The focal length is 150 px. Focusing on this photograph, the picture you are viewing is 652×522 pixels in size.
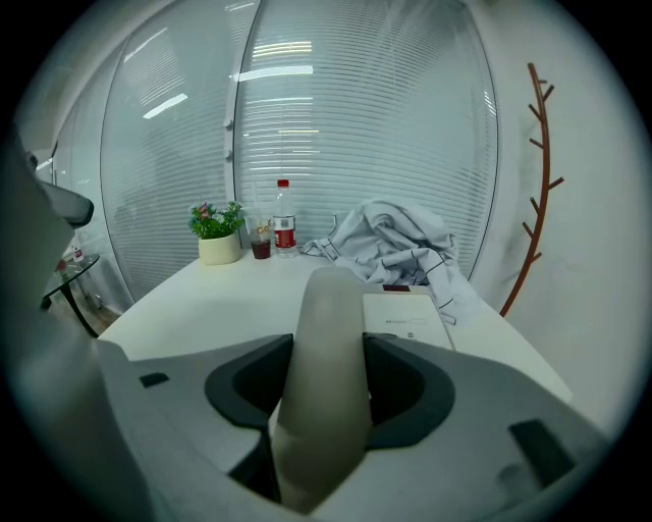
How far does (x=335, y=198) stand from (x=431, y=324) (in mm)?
446

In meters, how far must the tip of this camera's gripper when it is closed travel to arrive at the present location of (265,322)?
0.16

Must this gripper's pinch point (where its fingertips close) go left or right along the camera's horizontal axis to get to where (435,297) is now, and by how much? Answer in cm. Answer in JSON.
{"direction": "right", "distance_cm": 19.2}

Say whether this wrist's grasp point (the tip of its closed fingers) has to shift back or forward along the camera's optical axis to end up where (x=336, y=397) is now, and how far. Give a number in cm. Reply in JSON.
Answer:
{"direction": "back", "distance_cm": 3.9}

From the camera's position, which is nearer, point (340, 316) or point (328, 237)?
point (340, 316)

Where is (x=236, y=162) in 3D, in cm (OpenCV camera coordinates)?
(-30.1, -32.2, 41.9)

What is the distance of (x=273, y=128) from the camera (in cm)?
38.8

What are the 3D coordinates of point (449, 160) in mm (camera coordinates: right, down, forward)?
(464, -374, 429)

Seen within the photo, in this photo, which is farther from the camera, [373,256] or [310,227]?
[310,227]

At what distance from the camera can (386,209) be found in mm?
350

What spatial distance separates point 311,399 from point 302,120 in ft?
1.99

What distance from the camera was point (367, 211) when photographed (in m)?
0.39

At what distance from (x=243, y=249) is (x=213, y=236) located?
141 millimetres

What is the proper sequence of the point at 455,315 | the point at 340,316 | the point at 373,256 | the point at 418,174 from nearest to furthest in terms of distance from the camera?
1. the point at 340,316
2. the point at 455,315
3. the point at 373,256
4. the point at 418,174

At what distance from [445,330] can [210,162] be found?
0.74 m

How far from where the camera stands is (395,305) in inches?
6.92

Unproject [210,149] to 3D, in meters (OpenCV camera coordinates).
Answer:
(-0.409, -0.384, 0.390)

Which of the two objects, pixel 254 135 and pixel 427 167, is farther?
pixel 427 167

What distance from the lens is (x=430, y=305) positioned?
0.18 metres

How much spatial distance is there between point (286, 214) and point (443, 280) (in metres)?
0.40

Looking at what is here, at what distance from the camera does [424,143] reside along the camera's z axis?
41.0 cm

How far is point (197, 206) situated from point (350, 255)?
0.47 m

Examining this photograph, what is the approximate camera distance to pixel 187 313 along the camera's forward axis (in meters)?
0.21

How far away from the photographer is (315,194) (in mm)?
480

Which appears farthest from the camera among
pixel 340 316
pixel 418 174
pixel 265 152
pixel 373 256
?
pixel 418 174

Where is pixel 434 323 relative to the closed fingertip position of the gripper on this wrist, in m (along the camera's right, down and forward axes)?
(0.135, 0.024, 0.047)

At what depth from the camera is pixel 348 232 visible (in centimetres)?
41.6
